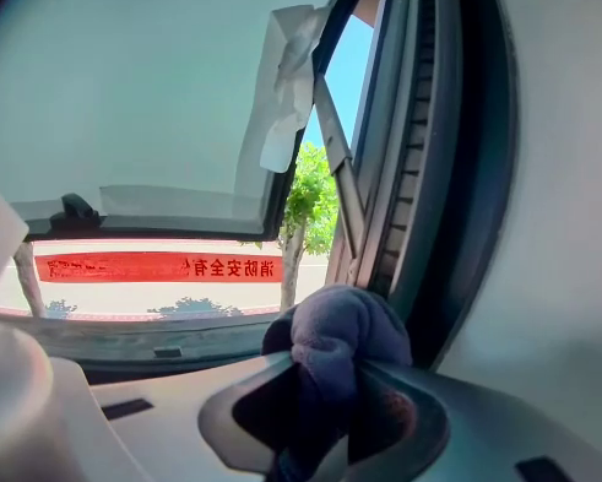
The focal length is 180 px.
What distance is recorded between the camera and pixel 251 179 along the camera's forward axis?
340 mm

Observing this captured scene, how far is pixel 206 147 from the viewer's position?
11.47 inches

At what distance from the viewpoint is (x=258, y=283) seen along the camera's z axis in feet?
13.838

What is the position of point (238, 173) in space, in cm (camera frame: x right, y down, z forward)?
(-11.5, -12.3, 32.9)

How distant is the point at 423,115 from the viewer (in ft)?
0.243

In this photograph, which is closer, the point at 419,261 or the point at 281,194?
the point at 419,261

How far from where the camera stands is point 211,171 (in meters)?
0.314

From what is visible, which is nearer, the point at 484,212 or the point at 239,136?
the point at 484,212

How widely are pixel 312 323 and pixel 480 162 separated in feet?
0.427

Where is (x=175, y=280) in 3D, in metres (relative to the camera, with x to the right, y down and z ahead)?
(-2.651, 0.760, 3.558)

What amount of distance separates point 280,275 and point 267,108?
4.232 m

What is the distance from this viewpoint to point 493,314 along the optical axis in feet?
0.222

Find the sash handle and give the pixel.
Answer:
(79, 210)

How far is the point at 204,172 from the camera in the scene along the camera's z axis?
31.1 cm

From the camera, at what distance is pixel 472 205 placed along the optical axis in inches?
3.03

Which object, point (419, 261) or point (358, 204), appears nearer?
point (419, 261)

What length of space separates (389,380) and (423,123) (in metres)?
0.126

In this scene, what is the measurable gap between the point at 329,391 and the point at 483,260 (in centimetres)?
11.4
